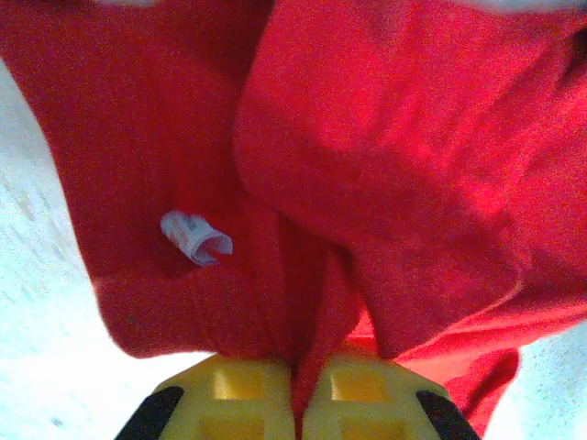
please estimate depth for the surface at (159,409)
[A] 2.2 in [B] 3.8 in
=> [A] 2.2 in
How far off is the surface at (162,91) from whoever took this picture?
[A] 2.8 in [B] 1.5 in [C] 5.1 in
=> [C] 5.1 in
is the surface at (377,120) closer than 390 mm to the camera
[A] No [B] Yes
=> [B] Yes
